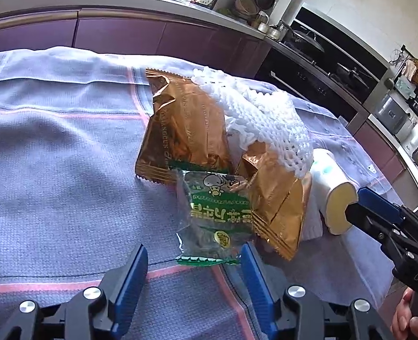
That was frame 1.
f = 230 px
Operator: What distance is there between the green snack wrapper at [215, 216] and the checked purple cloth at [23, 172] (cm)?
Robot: 13.2
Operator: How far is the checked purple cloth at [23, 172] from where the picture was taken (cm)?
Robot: 11.7
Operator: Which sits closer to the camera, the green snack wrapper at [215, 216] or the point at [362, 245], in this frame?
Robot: green snack wrapper at [215, 216]
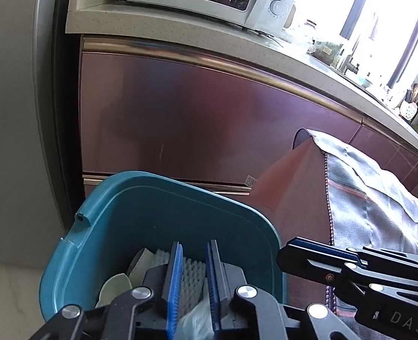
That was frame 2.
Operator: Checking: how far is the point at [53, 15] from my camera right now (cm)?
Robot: 23.3
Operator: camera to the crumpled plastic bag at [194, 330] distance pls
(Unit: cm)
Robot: 19.6
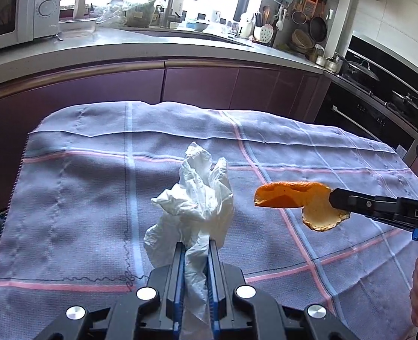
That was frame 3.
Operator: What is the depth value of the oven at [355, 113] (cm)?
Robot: 138.4
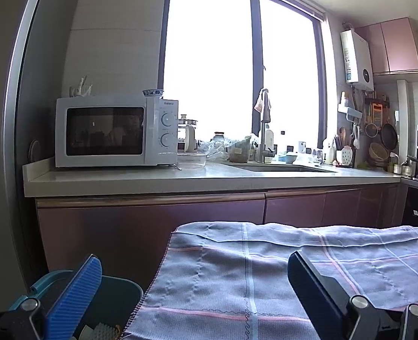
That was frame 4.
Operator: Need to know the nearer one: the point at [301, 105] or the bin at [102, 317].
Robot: bin at [102, 317]
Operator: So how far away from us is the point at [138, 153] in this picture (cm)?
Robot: 77.2
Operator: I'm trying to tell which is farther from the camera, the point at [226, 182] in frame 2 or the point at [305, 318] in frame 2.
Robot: point at [226, 182] in frame 2
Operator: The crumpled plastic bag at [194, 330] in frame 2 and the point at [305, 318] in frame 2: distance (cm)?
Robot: 18.1
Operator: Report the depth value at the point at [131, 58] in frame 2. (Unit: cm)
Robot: 34.9
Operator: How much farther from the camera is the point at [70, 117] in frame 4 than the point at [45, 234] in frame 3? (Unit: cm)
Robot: 52.5
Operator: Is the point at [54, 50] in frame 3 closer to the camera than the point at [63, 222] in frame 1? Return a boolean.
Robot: False
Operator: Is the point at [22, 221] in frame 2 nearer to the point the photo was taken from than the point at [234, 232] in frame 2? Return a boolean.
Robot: False
